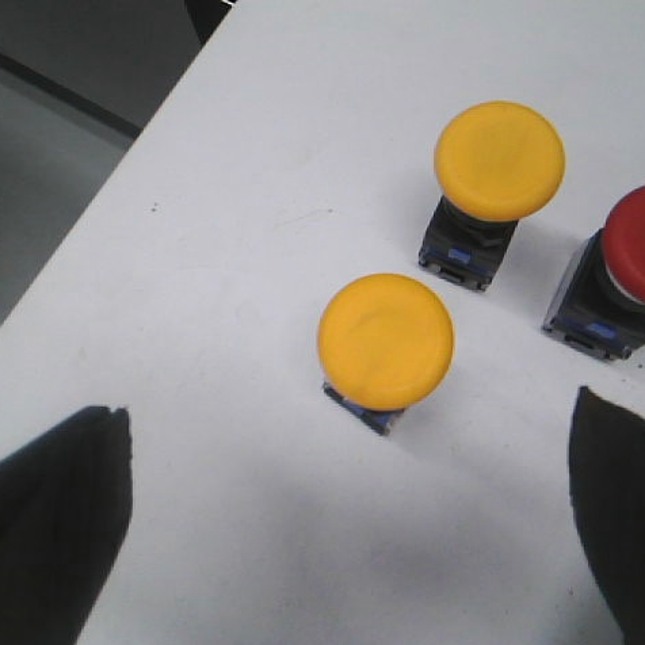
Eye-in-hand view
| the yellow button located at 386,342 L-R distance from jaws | right by 1.1 cm |
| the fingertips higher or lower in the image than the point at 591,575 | higher |
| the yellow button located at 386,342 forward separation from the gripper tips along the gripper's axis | 7.0 cm |
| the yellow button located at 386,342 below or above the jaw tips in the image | above |
